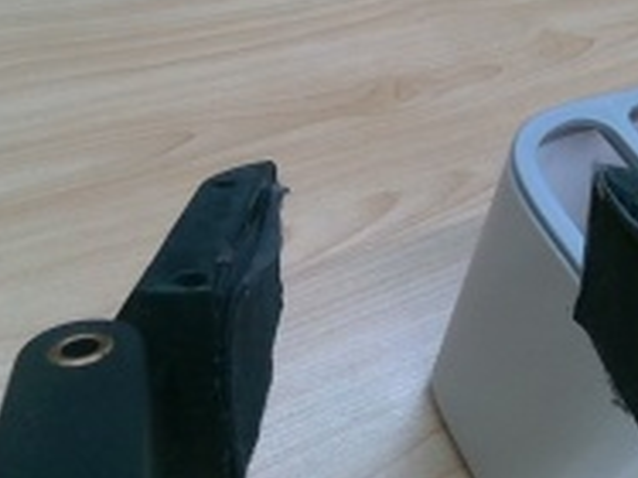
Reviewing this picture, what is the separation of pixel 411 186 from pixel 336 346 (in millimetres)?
86

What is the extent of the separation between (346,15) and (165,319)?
339 mm

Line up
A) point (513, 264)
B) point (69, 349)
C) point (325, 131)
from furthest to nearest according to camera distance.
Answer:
1. point (325, 131)
2. point (513, 264)
3. point (69, 349)

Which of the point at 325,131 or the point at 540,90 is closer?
the point at 325,131

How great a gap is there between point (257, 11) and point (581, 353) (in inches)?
10.82

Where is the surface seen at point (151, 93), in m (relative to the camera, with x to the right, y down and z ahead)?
(-0.074, -0.065, 0.333)

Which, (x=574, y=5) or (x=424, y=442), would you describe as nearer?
(x=424, y=442)

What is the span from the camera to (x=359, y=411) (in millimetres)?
251

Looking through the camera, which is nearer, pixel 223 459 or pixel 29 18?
pixel 223 459

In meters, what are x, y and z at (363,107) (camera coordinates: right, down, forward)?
(0.021, -0.062, 0.343)

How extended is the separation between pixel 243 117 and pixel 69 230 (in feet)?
0.299

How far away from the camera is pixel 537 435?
0.644ft

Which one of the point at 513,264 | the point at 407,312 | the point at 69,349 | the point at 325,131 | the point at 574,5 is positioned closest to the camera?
the point at 69,349

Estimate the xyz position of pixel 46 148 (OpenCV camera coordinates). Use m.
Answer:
(-0.111, -0.037, 0.307)

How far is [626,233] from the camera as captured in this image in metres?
0.087

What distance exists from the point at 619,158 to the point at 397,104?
0.171 m

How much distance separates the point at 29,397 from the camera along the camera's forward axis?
0.063 m

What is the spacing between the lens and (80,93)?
32.9 cm

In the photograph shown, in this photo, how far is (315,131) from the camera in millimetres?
330

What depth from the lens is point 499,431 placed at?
0.213m

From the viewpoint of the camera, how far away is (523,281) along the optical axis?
0.175 metres

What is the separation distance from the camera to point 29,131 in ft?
1.025

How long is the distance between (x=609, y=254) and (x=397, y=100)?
0.876ft
